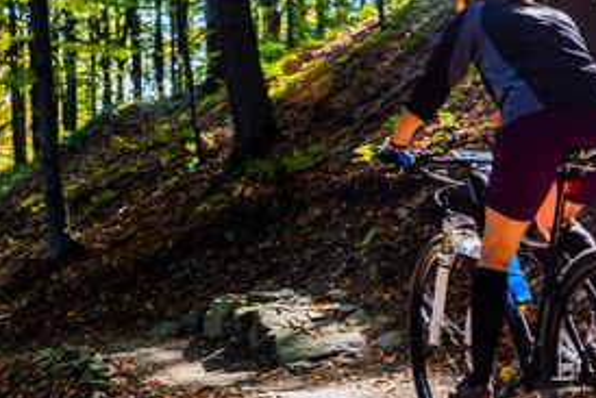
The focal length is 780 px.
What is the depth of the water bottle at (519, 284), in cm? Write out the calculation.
Edges: (513, 256), (525, 306)
Actual size ~ 26.1 cm
Apparent size = sqrt((525 - 513)**2 + (306 - 256)**2) = 51 px
Depth = focal length * actual size / apparent size = 780 * 26.1 / 51 = 399.2 cm
